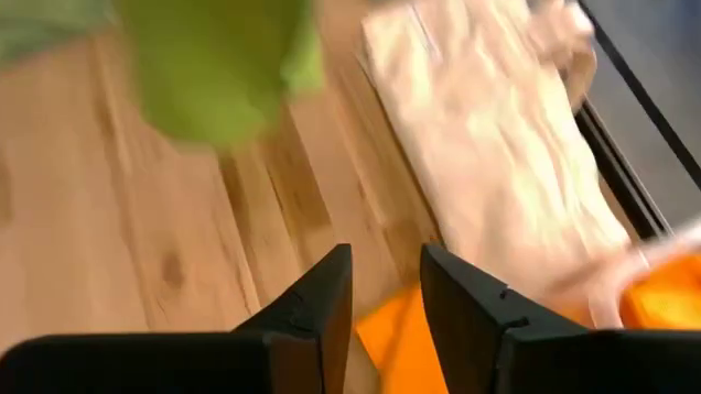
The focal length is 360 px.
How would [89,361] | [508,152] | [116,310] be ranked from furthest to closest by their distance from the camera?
1. [508,152]
2. [116,310]
3. [89,361]

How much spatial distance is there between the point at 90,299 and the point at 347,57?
361mm

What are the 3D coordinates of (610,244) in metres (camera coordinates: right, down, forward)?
(0.261, 0.048, 0.350)

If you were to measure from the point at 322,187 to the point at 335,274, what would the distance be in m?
0.293

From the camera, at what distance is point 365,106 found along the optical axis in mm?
410

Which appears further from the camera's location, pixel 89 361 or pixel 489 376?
pixel 489 376

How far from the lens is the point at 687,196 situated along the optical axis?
1.466 metres

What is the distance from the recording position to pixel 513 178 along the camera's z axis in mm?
351

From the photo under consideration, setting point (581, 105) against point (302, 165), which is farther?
point (581, 105)

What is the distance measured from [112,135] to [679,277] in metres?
0.515

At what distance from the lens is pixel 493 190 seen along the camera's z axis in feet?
1.139

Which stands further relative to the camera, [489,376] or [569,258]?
[569,258]

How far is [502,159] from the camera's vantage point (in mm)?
357

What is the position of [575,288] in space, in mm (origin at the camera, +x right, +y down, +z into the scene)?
(206, 84, 320)

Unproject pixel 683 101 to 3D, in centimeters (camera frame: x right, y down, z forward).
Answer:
(157.7, -45.1, 164.4)

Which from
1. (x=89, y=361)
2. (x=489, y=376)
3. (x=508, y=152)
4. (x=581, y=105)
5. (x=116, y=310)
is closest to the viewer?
(x=89, y=361)

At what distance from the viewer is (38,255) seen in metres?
0.321

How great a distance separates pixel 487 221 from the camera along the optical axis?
1.122 feet

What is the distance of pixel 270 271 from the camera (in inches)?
13.35

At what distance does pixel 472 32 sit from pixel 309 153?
8.84 inches

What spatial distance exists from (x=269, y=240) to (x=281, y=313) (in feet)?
0.960

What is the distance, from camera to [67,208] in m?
0.338

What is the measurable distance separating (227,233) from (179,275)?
0.056 metres
